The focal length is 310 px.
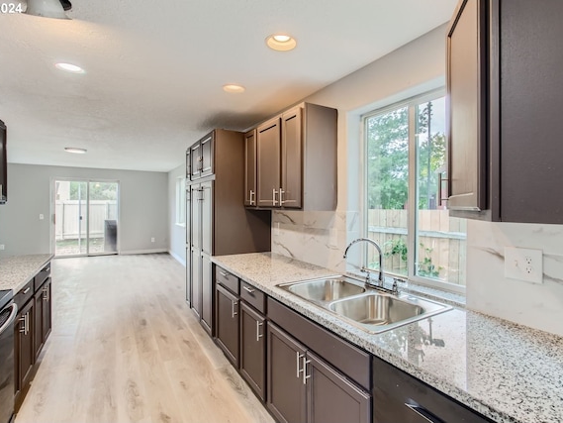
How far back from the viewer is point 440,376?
914 mm

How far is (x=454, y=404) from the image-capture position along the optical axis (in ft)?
2.89

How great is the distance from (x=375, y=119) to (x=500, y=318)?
1505 millimetres

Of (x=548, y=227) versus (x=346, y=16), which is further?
(x=346, y=16)

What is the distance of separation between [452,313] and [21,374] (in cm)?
280

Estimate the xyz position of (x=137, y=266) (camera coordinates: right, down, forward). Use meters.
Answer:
(-3.13, 1.20, 6.90)

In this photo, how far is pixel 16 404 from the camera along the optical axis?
7.20ft

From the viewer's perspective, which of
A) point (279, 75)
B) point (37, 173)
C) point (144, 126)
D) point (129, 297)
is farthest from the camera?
point (37, 173)

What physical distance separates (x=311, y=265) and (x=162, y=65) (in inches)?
72.5

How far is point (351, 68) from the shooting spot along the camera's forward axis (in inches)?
84.4

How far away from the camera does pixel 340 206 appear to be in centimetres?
235

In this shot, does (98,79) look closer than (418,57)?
No

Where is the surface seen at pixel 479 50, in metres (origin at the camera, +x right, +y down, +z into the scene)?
(0.61, -0.49, 0.93)

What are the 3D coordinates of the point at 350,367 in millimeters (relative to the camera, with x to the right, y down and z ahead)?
(289, 645, 1282)

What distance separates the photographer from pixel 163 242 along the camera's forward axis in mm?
8996

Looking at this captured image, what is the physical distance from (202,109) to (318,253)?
1.79 meters

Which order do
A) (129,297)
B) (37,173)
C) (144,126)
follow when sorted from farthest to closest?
(37,173), (129,297), (144,126)

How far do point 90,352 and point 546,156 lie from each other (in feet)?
12.0

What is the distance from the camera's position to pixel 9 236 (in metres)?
7.36

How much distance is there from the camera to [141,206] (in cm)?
866

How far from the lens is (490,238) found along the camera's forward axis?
1.38 meters

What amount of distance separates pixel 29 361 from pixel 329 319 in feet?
7.97

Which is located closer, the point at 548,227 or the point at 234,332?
the point at 548,227
